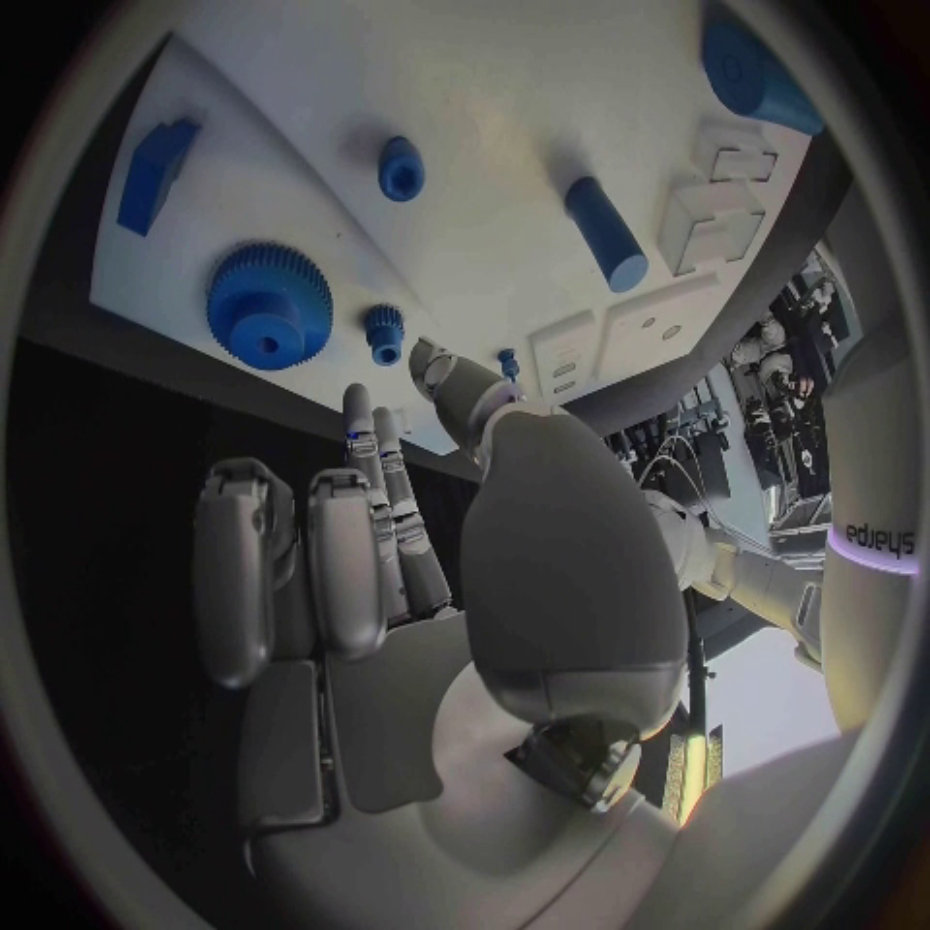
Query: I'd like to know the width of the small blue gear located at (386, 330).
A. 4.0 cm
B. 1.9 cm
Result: B
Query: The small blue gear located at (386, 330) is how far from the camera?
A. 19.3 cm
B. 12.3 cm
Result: B
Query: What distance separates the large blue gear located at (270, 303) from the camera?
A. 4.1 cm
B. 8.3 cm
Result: B
